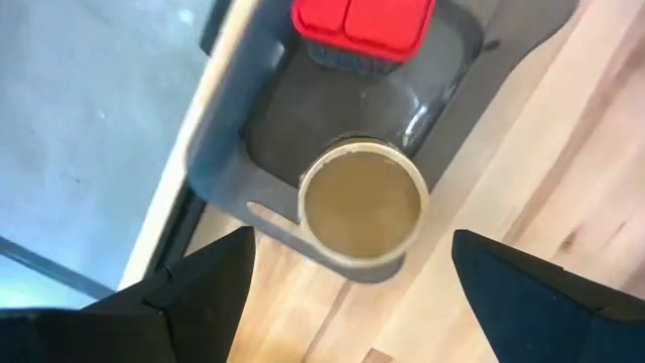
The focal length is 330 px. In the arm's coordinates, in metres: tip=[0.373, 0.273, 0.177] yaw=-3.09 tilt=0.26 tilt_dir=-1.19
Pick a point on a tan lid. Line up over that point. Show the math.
Tan lid: pixel (363, 206)
Spot straight below the gripper: (355, 217)
Error right in the picture ≈ 0.003 m
Error up in the picture ≈ 0.005 m
Picture right, in the arm's axes = (cos(yaw), sin(yaw)) = (cos(-3.09), sin(-3.09)) = (-0.999, -0.052)
Picture up, in the arm's axes = (-sin(yaw), cos(yaw)) = (0.052, -0.999)
Move = error right × picture right + error up × picture up = 0.003 × (-0.999, -0.052) + 0.005 × (0.052, -0.999) = (-0.003, -0.005) m
New position = tip + move = (0.373, 0.273) + (-0.003, -0.005) = (0.370, 0.268) m
Length of the move = √((-0.003)² + (-0.005)²) = 0.006 m
Already lined up (within 0.02 m)? 0.006 < 0.02, so yes
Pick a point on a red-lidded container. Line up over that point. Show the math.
Red-lidded container: pixel (363, 24)
Spot straight below the gripper: (355, 217)
Error right in the picture ≈ 0.004 m
Error up in the picture ≈ 0.091 m
Picture right, in the arm's axes = (cos(yaw), sin(yaw)) = (cos(-3.09), sin(-3.09)) = (-0.999, -0.052)
Picture up, in the arm's axes = (-sin(yaw), cos(yaw)) = (0.052, -0.999)
Move = error right × picture right + error up × picture up = 0.004 × (-0.999, -0.052) + 0.091 × (0.052, -0.999) = (0.001, -0.091) m
New position = tip + move = (0.373, 0.273) + (0.001, -0.091) = (0.374, 0.182) m
Length of the move = √(0.001² + (-0.091)²) = 0.091 m
Already lined up (within 0.02 m)? 0.091 ≥ 0.02, so no
